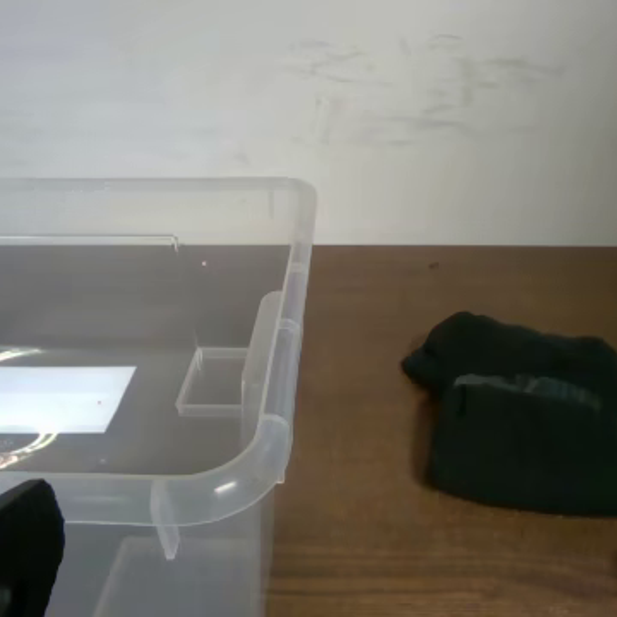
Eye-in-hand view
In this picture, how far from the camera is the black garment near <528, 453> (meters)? 0.306 m
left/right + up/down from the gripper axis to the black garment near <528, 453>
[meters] right: 0.112 m; down: 0.130 m
